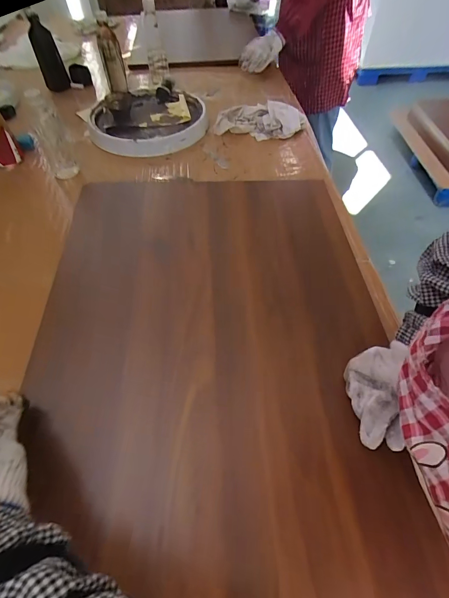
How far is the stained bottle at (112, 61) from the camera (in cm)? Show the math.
Opposite edges: (102, 22), (120, 92)
Real size ≈ 21.1 cm
Size in pixels = √((120 − 102)² + (92 − 22)²) = 72 px
Focal length ≈ 320 px
Depth = focal length × real size / size in pixels = 320 × 21.1 / 72 = 93.8 cm
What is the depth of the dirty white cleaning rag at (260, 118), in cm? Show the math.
Opposite edges: (214, 125), (305, 117)
Real size ≈ 24.0 cm
Size in pixels = √((305 − 214)² + (125 − 117)²) = 91 px
Depth = focal length × real size / size in pixels = 320 × 24.0 / 91 = 84.4 cm
